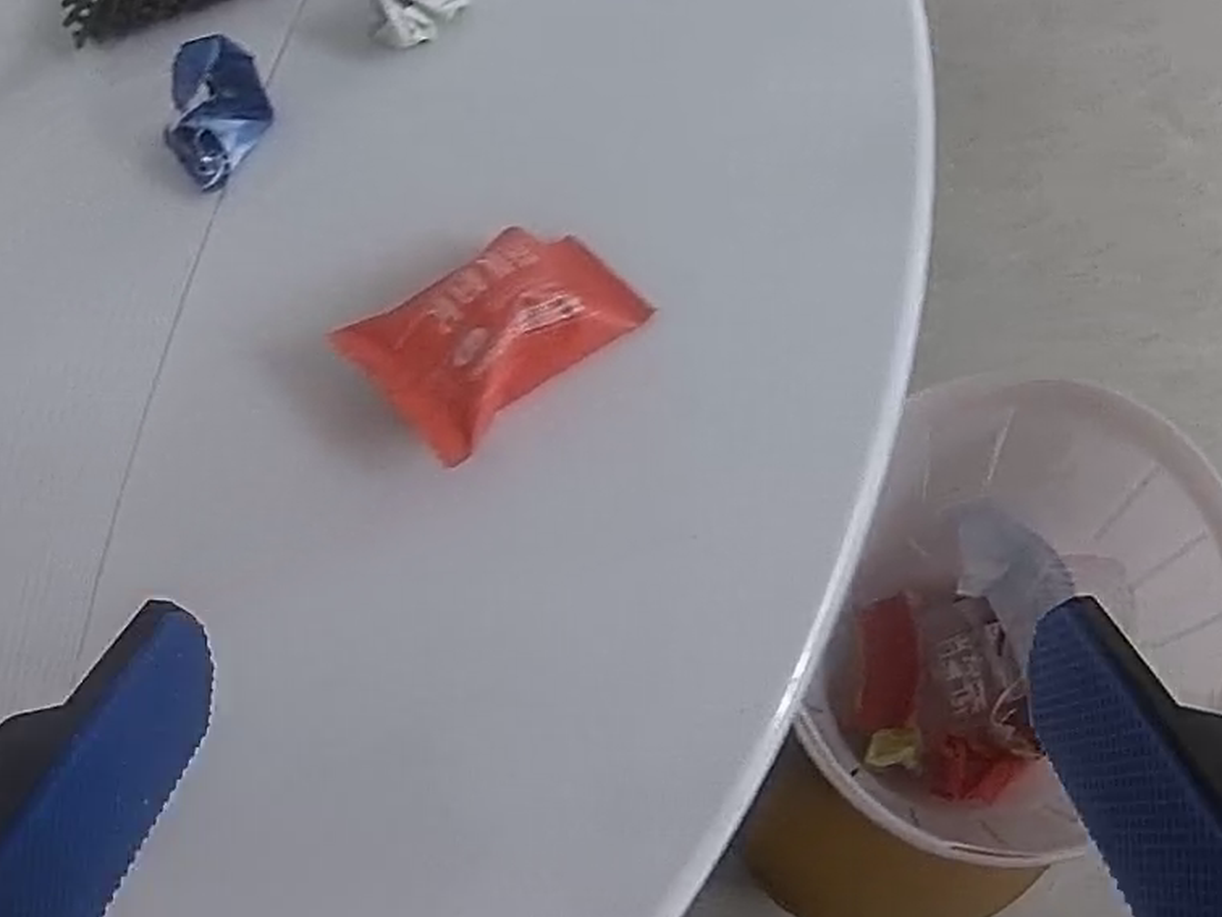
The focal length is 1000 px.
If you index the photo as a matrix with rows counted from the top, does the blue wrapper at (x=220, y=110) sit in a later row than the red wrapper at (x=495, y=335)?
No.
From the camera's view, the space between the blue wrapper at (x=220, y=110) and the red wrapper at (x=495, y=335) lies on which side of the blue wrapper at (x=220, y=110), left or right?
Right.
Using top-left origin pixel coordinates, which of the blue wrapper at (x=220, y=110) or the red wrapper at (x=495, y=335) has the minimum vertical coordinate?
The blue wrapper.
Suppose the white bin at (x=1184, y=508) gets bumped rightward in the photo. Does that move it toward the centre?
No.
Suppose a light puff of air blows the blue wrapper at (x=220, y=110) slightly toward the camera's right. Do the blue wrapper at (x=220, y=110) and the red wrapper at (x=495, y=335) end up closer together or further apart?
Closer together.
